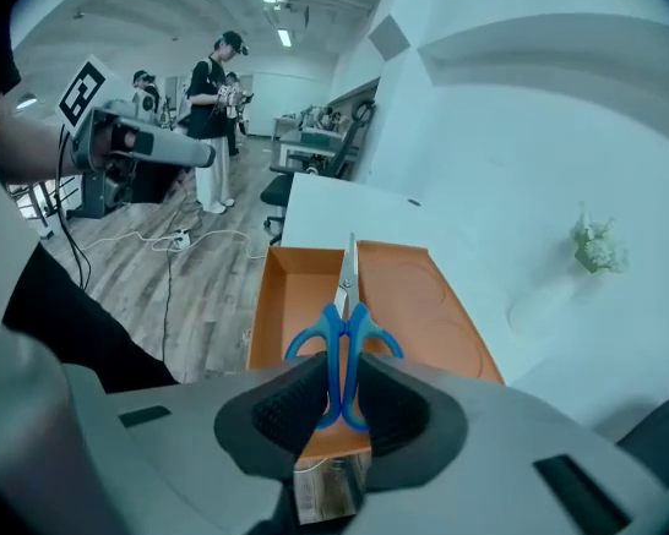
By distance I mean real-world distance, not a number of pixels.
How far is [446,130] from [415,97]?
321mm

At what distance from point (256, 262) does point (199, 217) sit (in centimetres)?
97.8

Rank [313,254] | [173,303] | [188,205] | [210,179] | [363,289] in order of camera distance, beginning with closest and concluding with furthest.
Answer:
[363,289] < [313,254] < [173,303] < [210,179] < [188,205]

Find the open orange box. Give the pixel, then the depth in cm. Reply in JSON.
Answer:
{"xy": [268, 303], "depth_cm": 24.8}

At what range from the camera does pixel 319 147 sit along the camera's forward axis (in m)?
1.564

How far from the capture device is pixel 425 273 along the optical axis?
272 millimetres

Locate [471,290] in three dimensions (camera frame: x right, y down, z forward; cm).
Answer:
(33.9, 6.1, 39.6)

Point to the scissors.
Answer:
(342, 327)

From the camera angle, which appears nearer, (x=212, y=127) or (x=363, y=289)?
(x=363, y=289)

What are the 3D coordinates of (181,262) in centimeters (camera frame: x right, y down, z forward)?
(-120.7, -3.0, 123.6)

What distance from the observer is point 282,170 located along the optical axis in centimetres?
110.9

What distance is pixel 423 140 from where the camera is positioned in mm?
835

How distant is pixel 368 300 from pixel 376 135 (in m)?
1.169

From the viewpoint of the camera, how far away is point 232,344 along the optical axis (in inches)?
36.94

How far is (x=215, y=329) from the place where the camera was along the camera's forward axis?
96.8cm

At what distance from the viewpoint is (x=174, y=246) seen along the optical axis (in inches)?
51.96

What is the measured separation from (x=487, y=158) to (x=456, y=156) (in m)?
0.168

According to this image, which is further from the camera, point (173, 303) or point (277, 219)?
point (277, 219)

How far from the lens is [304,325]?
0.798ft
